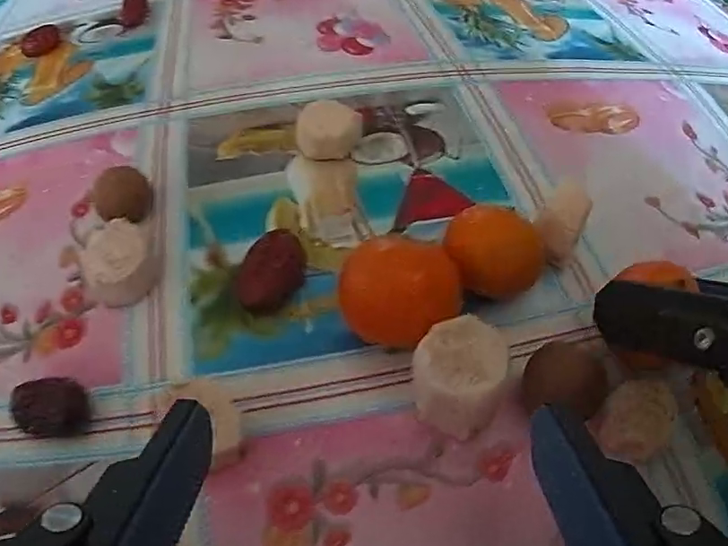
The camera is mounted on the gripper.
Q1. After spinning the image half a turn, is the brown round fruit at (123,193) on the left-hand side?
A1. no

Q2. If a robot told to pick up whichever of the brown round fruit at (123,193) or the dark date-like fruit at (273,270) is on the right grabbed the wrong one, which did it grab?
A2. the brown round fruit

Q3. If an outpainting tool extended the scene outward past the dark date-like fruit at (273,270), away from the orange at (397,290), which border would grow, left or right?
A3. left

